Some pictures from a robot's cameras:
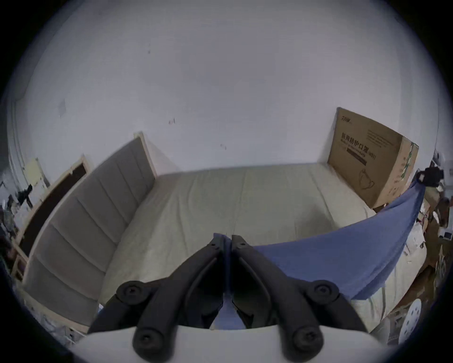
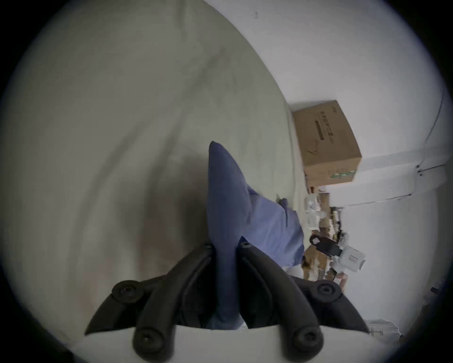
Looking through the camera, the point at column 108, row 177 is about 9cm away.
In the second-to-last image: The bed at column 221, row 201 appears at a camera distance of 71cm.
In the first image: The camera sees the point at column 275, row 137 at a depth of 87cm.
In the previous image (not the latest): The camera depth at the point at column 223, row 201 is 71cm.
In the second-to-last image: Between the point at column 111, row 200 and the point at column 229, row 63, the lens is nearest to the point at column 111, row 200.
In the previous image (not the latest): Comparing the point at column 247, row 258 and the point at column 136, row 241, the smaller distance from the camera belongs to the point at column 247, row 258.
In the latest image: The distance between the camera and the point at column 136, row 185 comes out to 10cm.
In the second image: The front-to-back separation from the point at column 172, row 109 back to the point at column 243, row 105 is 14cm.
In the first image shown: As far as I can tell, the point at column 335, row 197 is 63cm from the camera.
